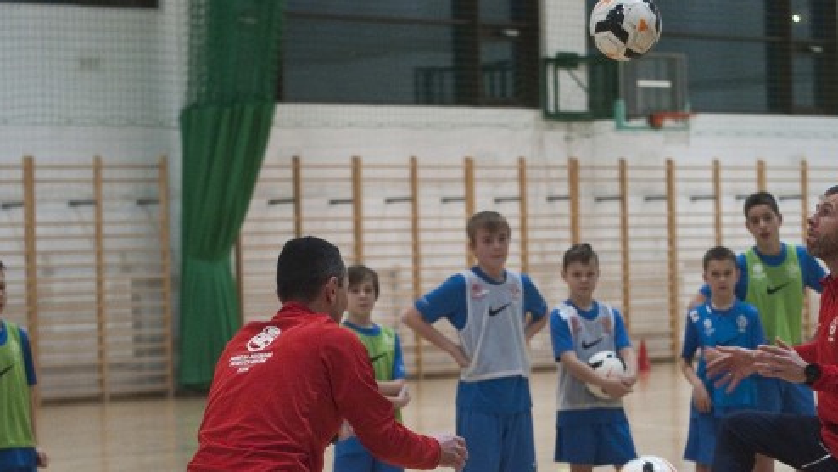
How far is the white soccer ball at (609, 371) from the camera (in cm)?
878.9
